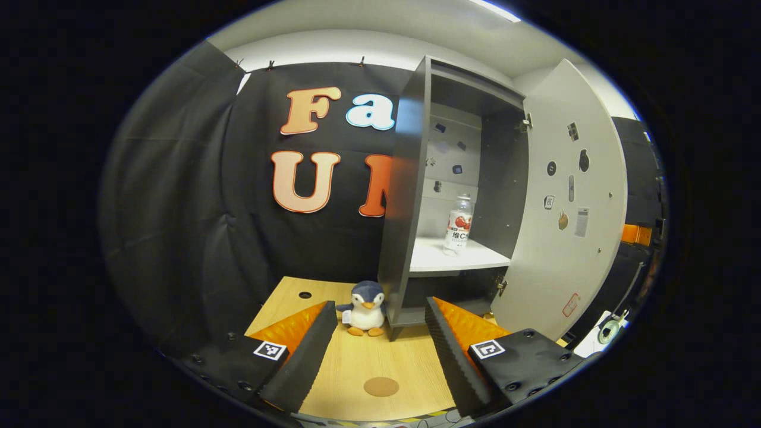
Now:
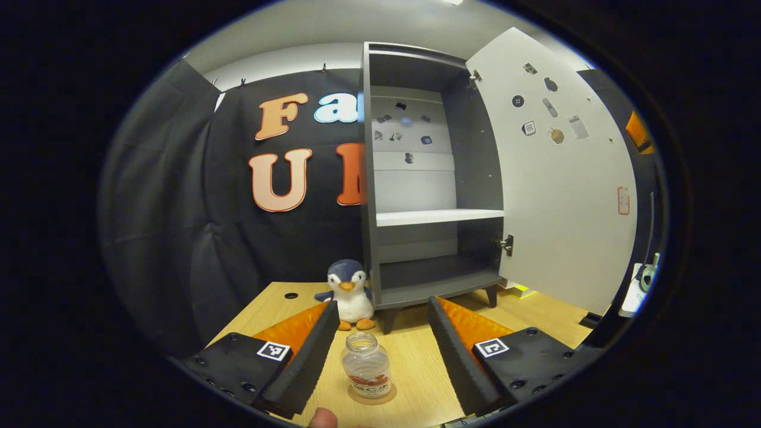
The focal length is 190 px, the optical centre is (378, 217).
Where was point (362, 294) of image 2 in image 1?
[378, 310]
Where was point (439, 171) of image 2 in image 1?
[461, 203]
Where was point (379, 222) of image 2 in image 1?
[412, 268]
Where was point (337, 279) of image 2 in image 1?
[361, 299]
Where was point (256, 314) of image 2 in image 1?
[275, 314]
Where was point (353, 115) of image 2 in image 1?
[387, 123]
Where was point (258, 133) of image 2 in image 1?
[284, 127]
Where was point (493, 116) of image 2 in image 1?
[531, 174]
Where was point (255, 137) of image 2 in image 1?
[281, 130]
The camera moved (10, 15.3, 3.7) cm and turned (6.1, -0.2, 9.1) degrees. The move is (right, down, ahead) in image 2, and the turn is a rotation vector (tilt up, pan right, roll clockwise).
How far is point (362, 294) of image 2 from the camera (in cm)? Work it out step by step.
Same point in image 1: (378, 310)
Lens distortion: too large to triangulate
Depth ≈ 47.1 cm
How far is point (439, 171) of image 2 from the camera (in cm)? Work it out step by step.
Same point in image 1: (461, 203)
Lens distortion: too large to triangulate
Depth ≈ 68.4 cm
